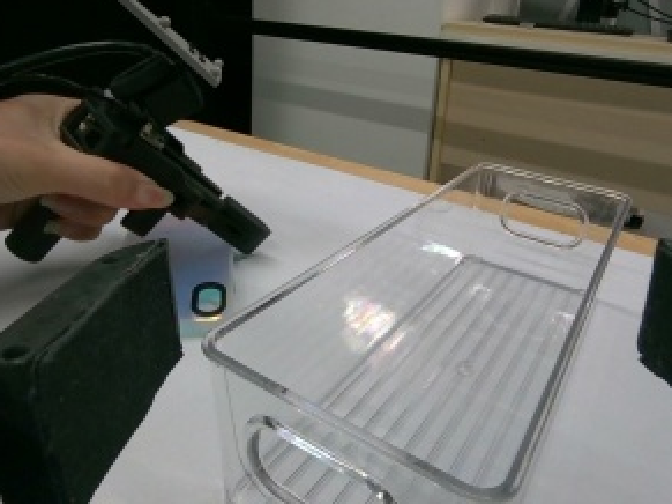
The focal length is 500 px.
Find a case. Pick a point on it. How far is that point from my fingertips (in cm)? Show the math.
Where the fingertips would meet: pixel (403, 254), depth ≈ 11.2 cm
Case: pixel (393, 364), depth ≈ 25.7 cm
Ahead = object depth - fingertip depth = 25.7 - 11.2 = 14.5 cm
Right of the fingertips ≈ 0.7 cm
Down from the fingertips ≈ 6.4 cm
Distance = sqrt(ahead^2 + right^2 + down^2) = sqrt(14.5^2 + 0.7^2 + 6.4^2) = 15.9 cm
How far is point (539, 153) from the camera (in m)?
1.453
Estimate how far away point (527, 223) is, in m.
0.349
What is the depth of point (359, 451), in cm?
12.7
